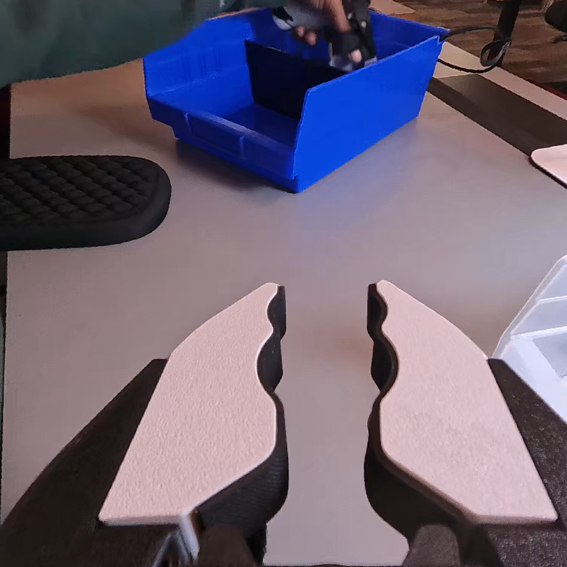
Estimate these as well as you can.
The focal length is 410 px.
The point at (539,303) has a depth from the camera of 205 millimetres.
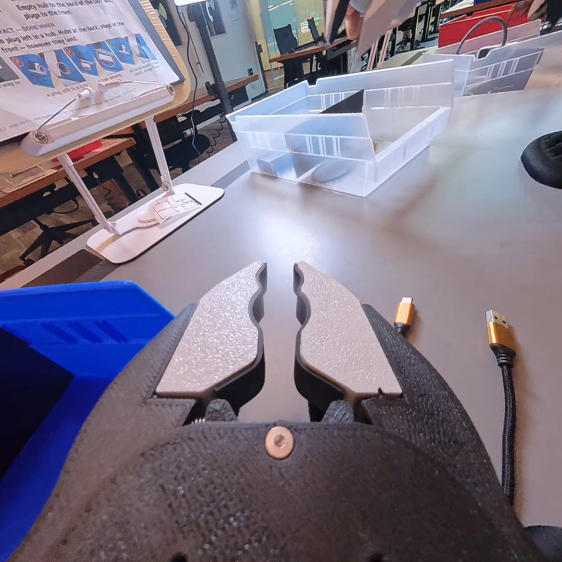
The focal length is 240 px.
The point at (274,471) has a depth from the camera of 45 millimetres.
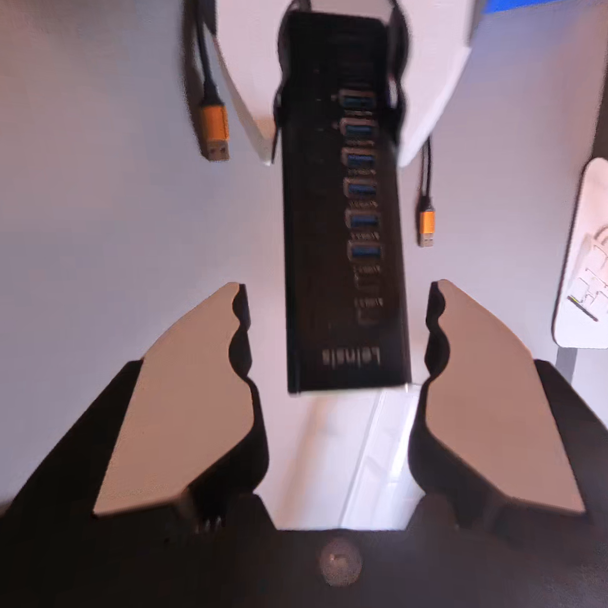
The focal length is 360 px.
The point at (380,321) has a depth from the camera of 142 millimetres.
